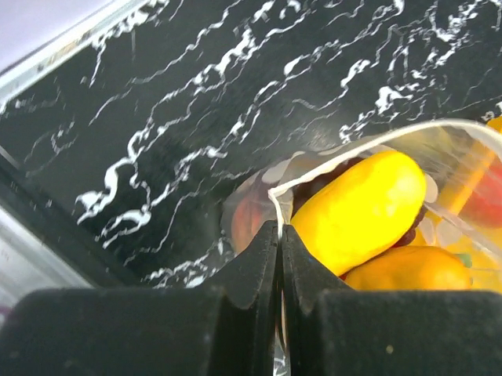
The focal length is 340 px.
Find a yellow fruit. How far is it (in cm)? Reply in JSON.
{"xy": [355, 217], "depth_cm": 21.2}
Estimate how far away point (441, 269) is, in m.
0.211
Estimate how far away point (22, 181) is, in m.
0.314
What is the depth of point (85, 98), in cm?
33.3
